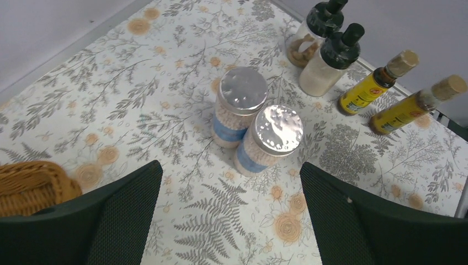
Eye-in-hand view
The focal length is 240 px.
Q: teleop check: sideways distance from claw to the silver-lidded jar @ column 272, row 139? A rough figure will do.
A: right by 41 mm
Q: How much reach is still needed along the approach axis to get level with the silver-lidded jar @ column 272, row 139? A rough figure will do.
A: ~77 mm
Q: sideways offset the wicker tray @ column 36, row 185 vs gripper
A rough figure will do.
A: left by 266 mm
